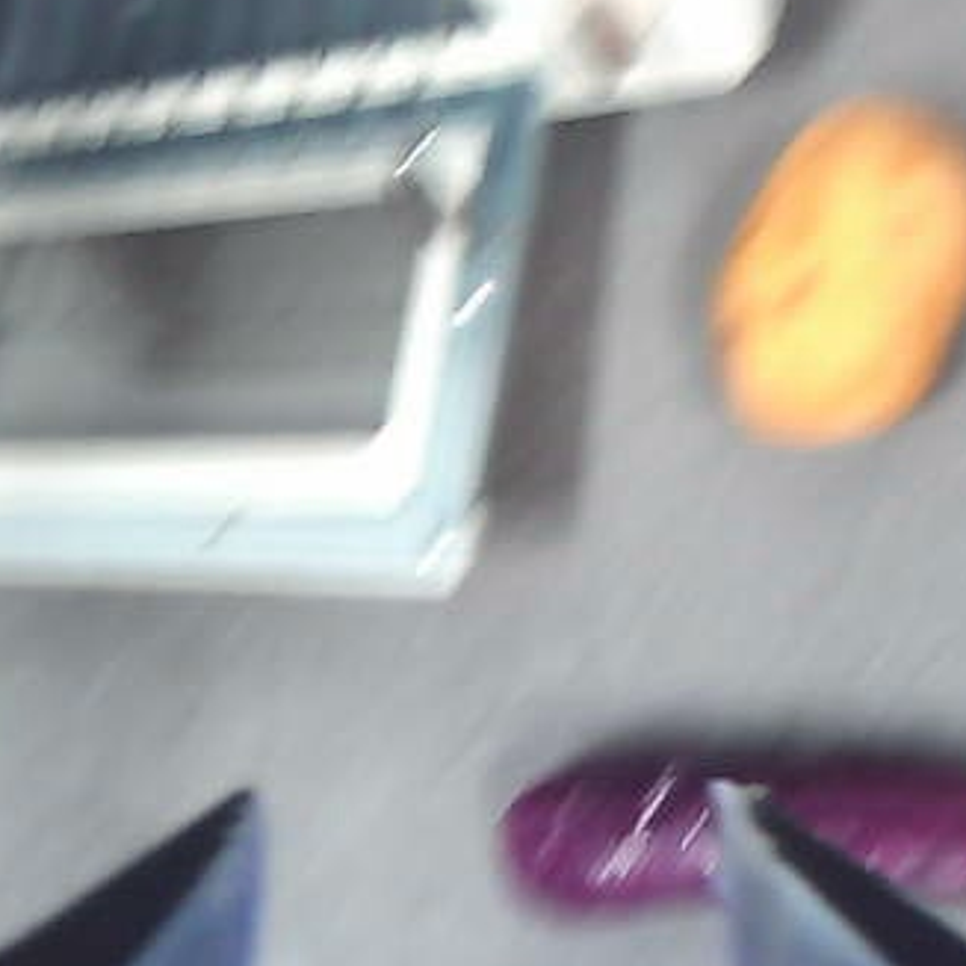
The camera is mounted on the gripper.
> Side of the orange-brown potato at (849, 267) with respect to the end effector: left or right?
Right.
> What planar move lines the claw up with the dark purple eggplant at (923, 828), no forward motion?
Right by 0.101 metres and down by 0.106 metres.
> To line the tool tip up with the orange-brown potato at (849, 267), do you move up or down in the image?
Up.
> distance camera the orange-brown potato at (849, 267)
0.345 metres.
